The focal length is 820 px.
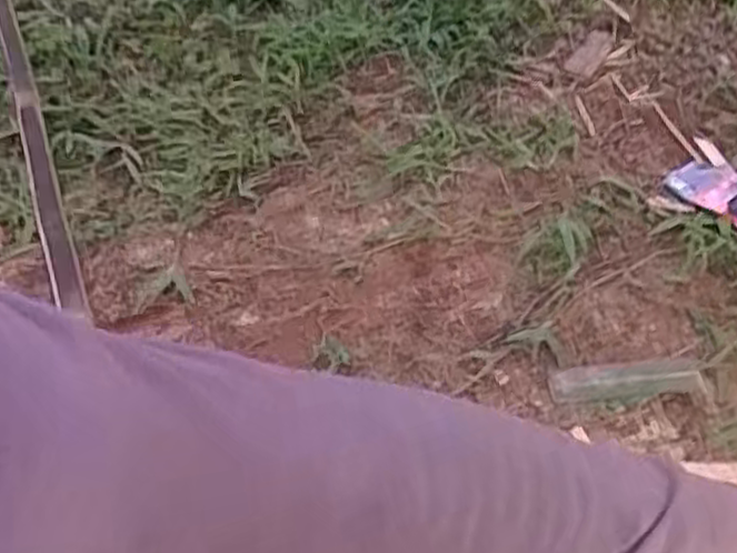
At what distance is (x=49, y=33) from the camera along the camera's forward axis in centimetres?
118.6

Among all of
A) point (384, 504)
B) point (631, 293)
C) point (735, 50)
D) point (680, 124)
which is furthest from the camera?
point (735, 50)

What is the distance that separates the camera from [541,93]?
3.673 ft

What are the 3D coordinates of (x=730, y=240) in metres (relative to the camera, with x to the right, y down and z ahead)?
(0.386, -0.038, 0.864)

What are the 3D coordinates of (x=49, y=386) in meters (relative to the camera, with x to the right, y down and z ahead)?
(-0.078, 0.027, 0.207)

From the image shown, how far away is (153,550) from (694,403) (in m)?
0.631

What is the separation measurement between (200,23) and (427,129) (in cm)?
44.4

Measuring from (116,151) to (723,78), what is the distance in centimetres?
83.1

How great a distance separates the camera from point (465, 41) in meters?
1.178

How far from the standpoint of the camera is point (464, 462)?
0.985 feet

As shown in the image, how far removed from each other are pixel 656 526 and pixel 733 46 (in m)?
1.046

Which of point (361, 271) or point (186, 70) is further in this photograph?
point (186, 70)

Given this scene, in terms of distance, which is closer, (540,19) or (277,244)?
(277,244)

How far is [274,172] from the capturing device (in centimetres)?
97.8

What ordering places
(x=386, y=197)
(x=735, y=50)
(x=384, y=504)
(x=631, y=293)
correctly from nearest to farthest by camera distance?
(x=384, y=504), (x=631, y=293), (x=386, y=197), (x=735, y=50)

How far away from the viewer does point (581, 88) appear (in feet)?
3.708

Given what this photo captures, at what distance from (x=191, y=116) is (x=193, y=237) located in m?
0.217

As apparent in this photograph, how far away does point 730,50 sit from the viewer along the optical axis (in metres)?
1.191

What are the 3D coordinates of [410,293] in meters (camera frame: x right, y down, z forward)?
(0.043, 0.017, 0.839)

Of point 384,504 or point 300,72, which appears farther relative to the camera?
point 300,72

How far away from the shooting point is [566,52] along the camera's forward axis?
1211 mm

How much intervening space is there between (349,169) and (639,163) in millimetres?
361

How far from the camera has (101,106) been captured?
1129mm
